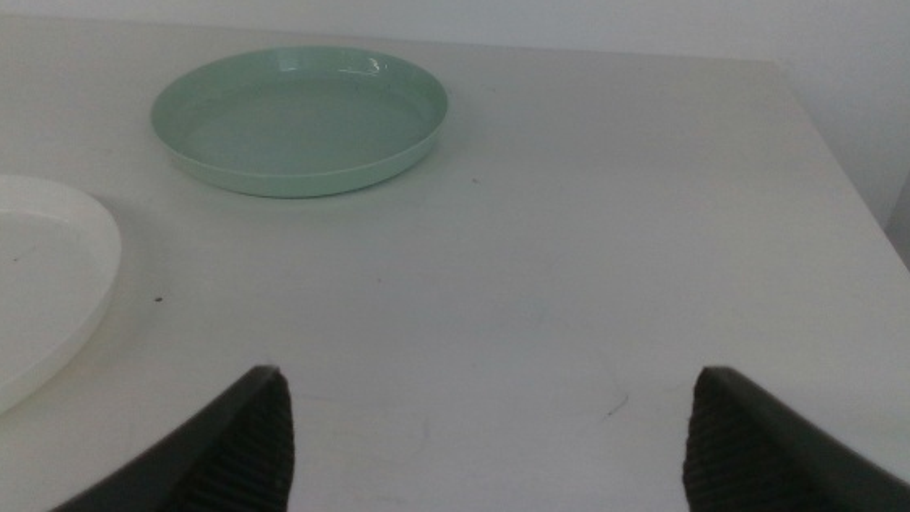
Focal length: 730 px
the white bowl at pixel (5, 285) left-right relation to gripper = left
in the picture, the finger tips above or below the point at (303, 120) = below
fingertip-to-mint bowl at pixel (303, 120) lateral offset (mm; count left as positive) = +110
